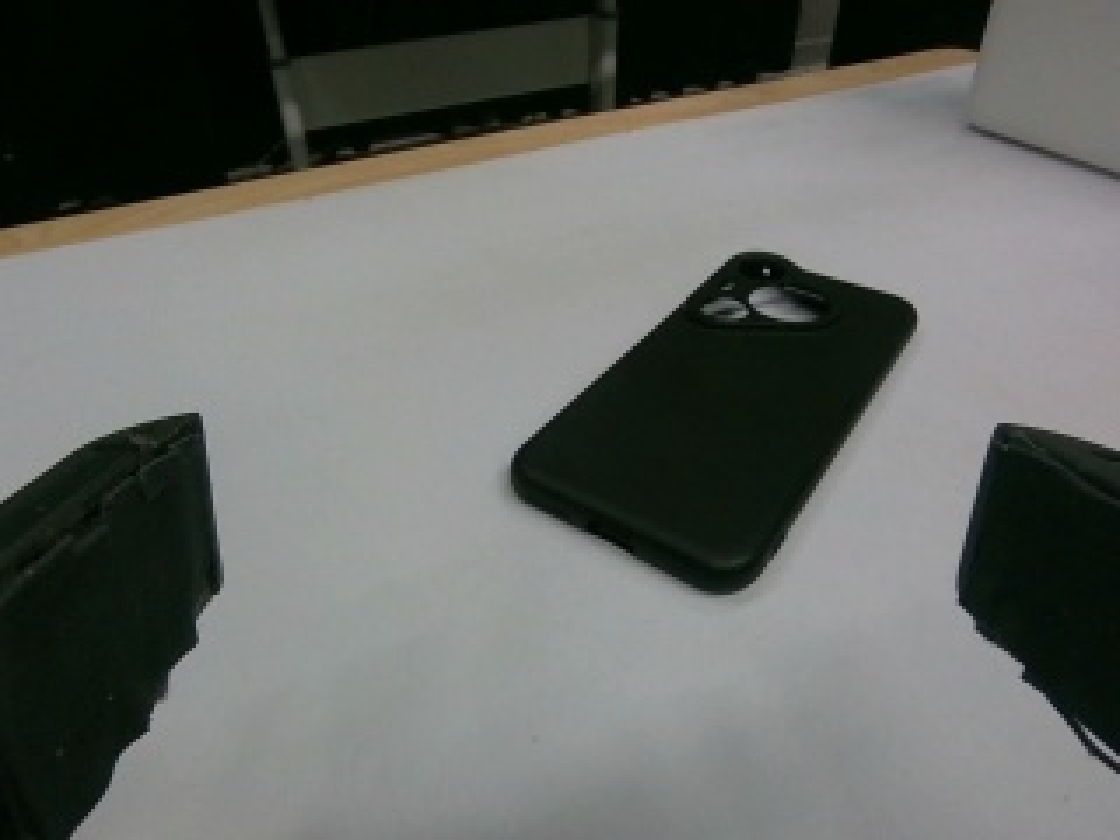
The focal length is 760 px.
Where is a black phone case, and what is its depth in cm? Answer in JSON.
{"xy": [680, 460], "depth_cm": 21.8}
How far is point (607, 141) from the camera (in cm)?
45.6
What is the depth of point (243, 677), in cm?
17.9
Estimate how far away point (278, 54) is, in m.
1.52
